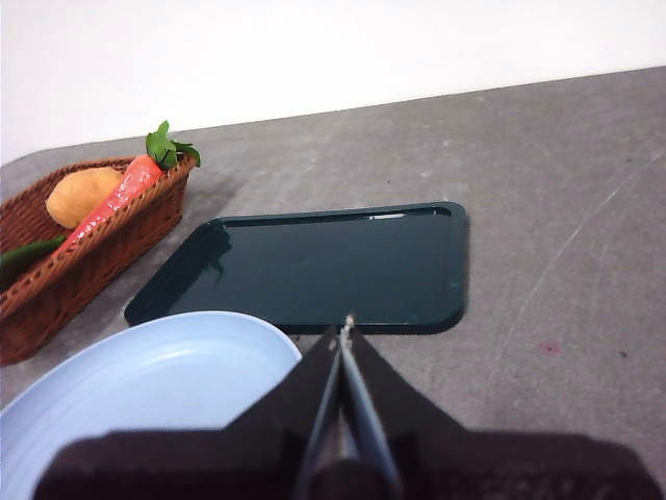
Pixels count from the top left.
Q1. What's the spatial distance between the black tray @ 324,265 and the blue plate @ 134,386? A rough figure will do. Tell me briefly.
A1. I'd say 163 mm.

Q2. Compute the norm of the vector from the point at 624,140 to the point at 159,400. A rough figure will do. Tell me briefly.
A2. ~468 mm

Q3. What's the camera depth reading for the blue plate @ 134,386? A rough figure will do. Tell me briefly.
A3. 309 mm, roughly.

Q4. The black tray @ 324,265 or the point at 208,339: which one is nearer the camera? Tell me briefly.
A4. Pretty sure it's the point at 208,339.

Q5. Who is nearer to the camera, the point at 159,400 or the point at 120,71? Tell me briefly.
A5. Going with the point at 159,400.

